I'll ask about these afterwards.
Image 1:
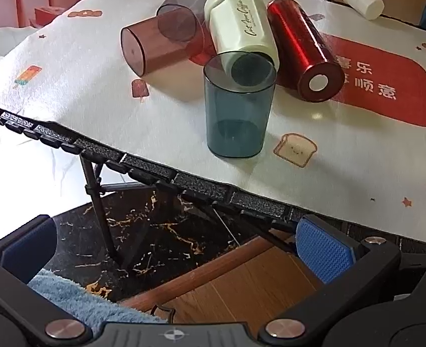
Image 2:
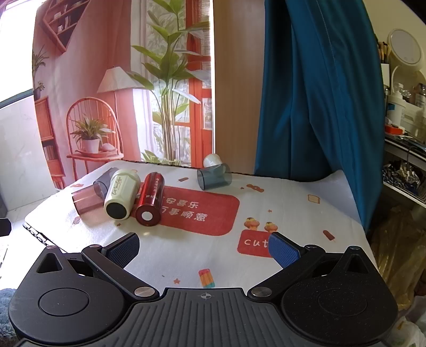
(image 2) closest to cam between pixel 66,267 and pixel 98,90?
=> pixel 66,267
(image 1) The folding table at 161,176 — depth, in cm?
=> 37.4
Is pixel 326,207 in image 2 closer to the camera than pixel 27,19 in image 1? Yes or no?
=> yes
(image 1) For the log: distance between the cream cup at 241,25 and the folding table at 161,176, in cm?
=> 20.9
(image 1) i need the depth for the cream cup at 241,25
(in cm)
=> 43.1
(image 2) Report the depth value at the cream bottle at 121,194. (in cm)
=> 45.1
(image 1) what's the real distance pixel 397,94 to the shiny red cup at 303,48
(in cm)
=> 16.4
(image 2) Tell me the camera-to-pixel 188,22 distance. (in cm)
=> 64.5
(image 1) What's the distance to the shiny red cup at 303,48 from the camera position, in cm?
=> 44.4
